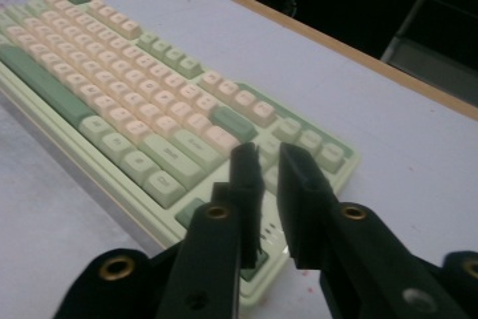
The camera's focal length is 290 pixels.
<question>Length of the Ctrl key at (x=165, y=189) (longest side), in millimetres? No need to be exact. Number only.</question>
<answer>23</answer>
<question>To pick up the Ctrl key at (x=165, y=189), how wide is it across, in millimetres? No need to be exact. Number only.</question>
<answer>16</answer>
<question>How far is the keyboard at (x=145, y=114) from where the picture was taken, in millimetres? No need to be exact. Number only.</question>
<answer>217</answer>
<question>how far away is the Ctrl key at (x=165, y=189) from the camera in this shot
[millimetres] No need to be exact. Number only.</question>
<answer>178</answer>
